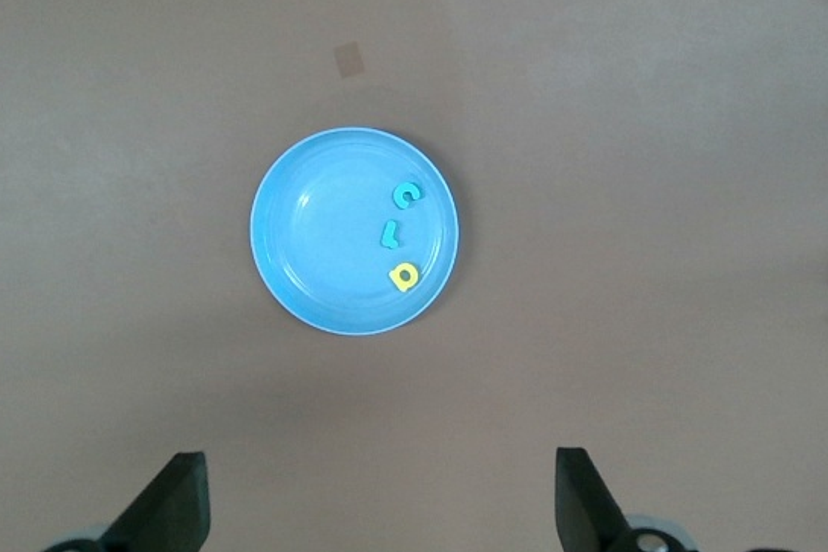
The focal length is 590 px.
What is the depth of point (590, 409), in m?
0.593
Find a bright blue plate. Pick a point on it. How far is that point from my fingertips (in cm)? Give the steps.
Where the fingertips would meet: at (385, 463), depth ≈ 16.4 cm
Bright blue plate: at (324, 207), depth ≈ 56.9 cm
Forward = object depth − fingertip depth = 56.9 − 16.4 = 40.5 cm
Right of the fingertips ≈ -8.4 cm
Down from the fingertips ≈ -9.4 cm
Total distance = √(forward² + right² + down²) = √(40.5² + (-8.4)² + (-9.4)²) = 42.4 cm
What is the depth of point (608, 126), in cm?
55.8
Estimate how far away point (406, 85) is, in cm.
55.9
